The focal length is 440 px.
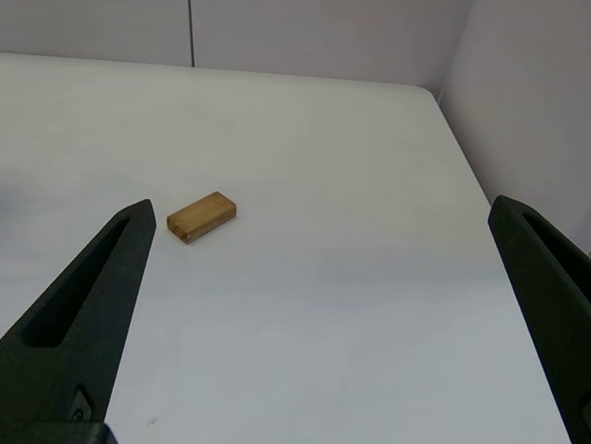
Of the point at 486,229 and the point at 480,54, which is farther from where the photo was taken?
the point at 480,54

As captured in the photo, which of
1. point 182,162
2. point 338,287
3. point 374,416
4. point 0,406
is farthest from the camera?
point 182,162

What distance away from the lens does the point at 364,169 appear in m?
0.51

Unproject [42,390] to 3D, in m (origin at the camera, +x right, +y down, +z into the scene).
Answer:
(-0.039, 0.026, 0.064)

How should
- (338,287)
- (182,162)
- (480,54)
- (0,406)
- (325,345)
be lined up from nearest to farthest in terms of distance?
(0,406), (325,345), (338,287), (182,162), (480,54)

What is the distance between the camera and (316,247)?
394 mm

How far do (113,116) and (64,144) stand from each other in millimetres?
83

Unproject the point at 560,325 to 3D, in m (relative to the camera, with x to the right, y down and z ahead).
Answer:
(0.054, 0.021, 0.090)

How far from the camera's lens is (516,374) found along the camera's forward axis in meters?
0.31

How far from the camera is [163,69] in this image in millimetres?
675

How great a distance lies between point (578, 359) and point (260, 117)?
53.7 centimetres

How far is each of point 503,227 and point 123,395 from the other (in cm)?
24.6

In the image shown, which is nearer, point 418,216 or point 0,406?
point 0,406

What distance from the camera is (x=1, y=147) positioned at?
474mm

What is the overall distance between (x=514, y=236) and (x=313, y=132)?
1.540 feet

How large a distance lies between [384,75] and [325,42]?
0.11 meters

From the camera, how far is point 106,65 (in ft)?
2.19

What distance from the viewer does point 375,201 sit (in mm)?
459

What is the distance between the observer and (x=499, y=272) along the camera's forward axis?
39.0 cm

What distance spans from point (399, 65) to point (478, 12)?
124 mm

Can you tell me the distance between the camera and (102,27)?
634 mm

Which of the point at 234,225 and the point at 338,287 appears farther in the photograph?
the point at 234,225

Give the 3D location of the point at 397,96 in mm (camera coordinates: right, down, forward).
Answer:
(155, -191, 676)
